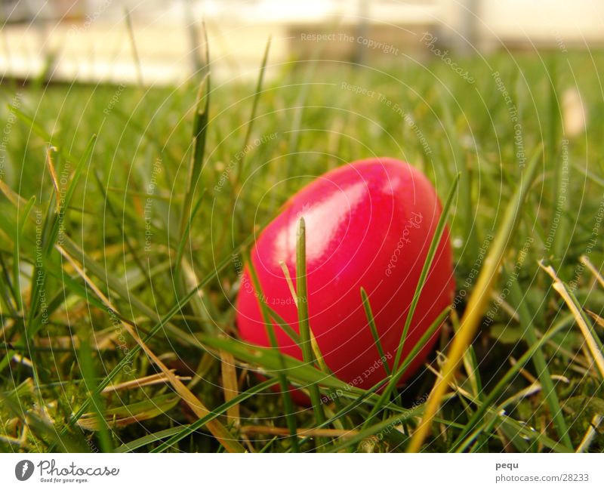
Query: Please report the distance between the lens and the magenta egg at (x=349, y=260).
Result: 7.0 inches.
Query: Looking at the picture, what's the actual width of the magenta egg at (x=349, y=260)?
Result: Roughly 1.8 inches.
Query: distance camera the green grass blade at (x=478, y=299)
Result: Its depth is about 6.3 inches.
